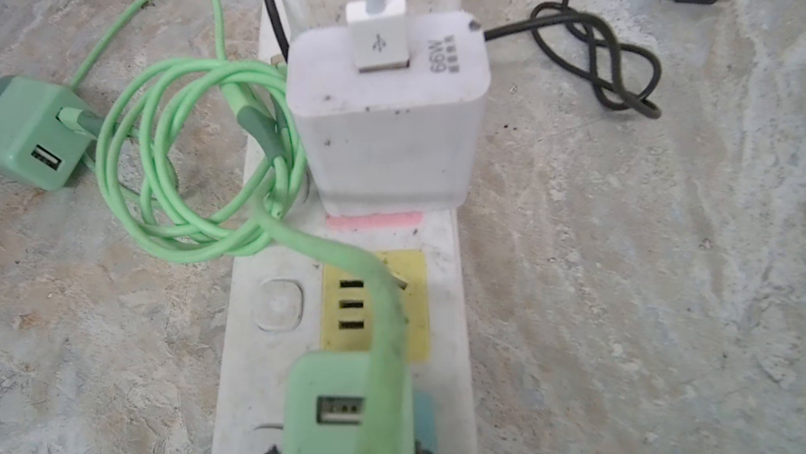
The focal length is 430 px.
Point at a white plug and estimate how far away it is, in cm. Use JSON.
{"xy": [380, 32], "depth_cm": 11.3}
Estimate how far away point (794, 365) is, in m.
0.146
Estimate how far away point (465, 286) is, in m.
0.166
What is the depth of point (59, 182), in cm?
19.7
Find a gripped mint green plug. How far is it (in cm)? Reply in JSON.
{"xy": [19, 137], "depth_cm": 18.5}
